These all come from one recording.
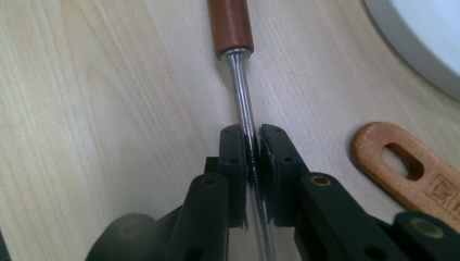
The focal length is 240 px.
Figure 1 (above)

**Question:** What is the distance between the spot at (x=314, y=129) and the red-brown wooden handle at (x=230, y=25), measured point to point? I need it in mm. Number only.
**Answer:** 61

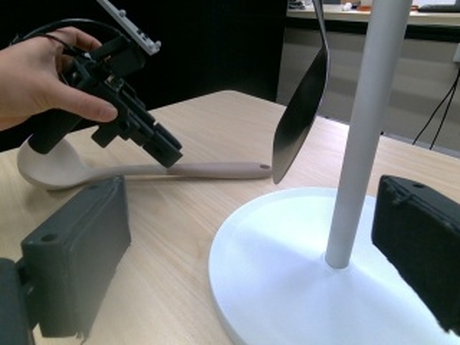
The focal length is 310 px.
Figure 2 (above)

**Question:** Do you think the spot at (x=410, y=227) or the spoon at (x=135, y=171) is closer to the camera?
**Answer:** spot at (x=410, y=227)

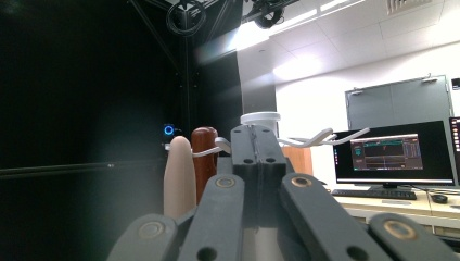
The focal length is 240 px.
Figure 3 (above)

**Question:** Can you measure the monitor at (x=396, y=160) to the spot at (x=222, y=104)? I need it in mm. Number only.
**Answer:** 1080

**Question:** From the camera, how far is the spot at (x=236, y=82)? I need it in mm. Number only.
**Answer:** 1366

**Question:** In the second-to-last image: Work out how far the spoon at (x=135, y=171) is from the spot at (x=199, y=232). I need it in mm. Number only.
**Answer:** 136

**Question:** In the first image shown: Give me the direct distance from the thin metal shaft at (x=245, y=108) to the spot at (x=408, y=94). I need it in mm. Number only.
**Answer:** 82

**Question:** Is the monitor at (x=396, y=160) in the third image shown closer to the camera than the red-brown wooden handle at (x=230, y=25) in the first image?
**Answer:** No.

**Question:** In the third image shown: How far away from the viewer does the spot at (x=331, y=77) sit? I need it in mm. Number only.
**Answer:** 4085

